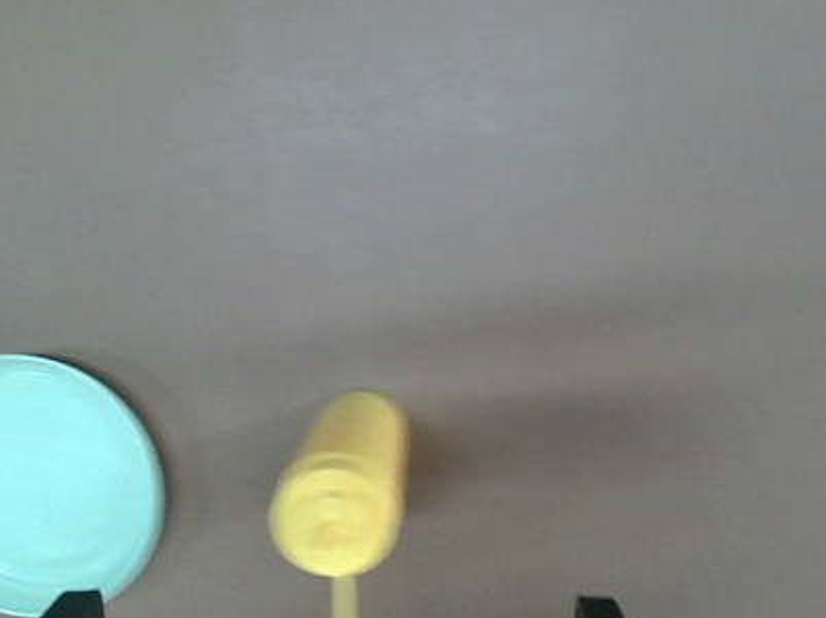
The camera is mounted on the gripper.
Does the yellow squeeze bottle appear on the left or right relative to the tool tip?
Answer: left
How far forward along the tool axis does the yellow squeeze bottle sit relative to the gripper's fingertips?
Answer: 9.6 inches
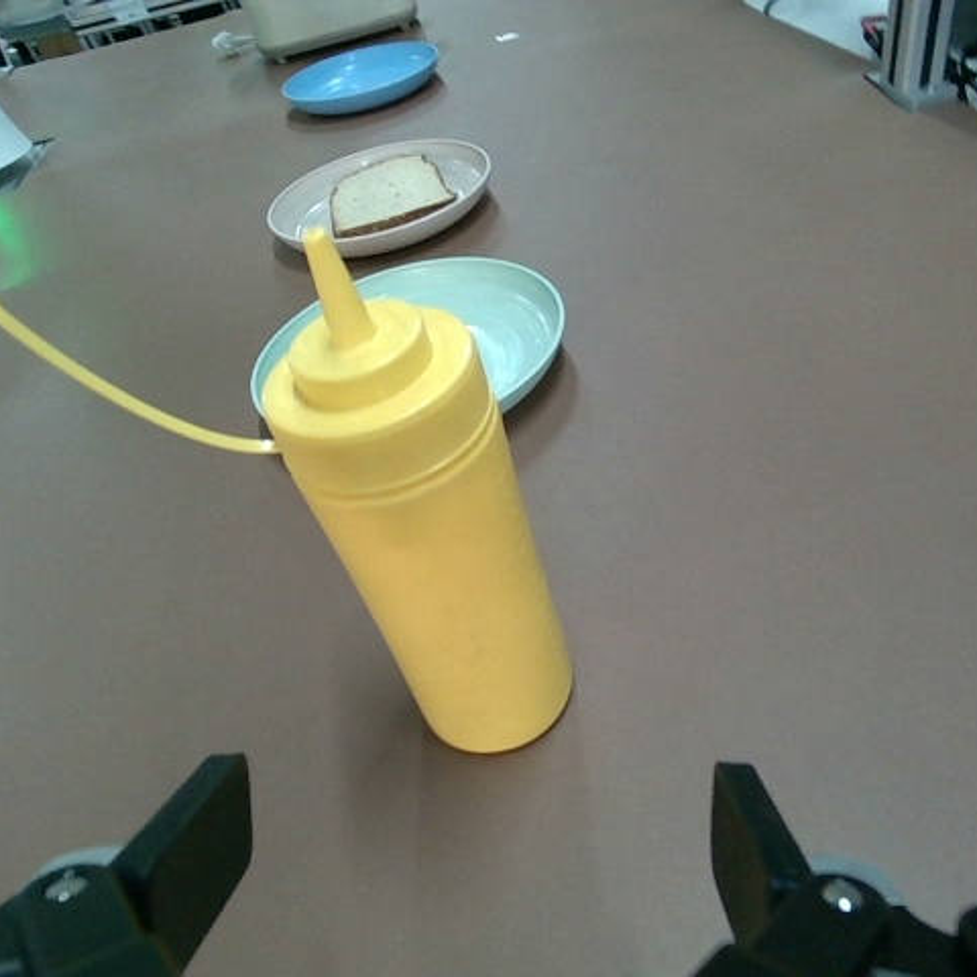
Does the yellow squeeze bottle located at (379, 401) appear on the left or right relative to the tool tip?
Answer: left
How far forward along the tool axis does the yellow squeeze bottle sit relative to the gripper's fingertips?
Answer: 1.7 inches
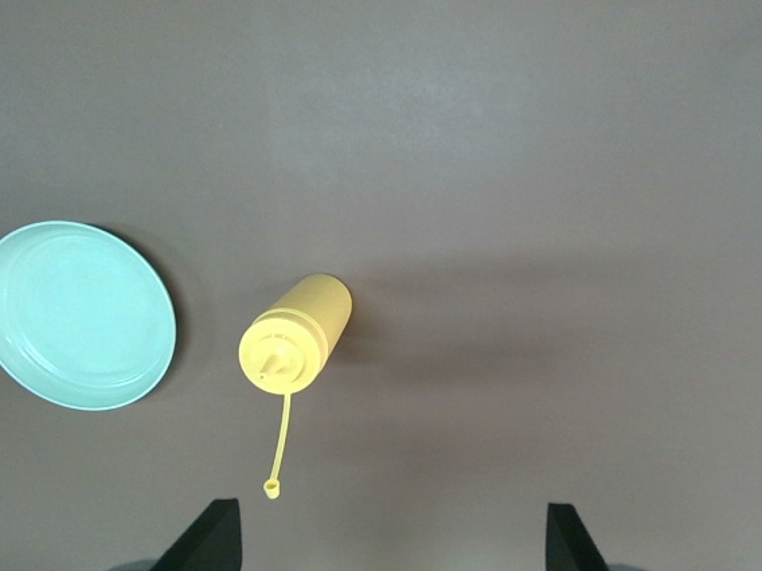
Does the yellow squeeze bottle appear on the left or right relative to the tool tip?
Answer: left
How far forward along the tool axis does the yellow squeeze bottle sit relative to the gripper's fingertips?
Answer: 8.7 inches
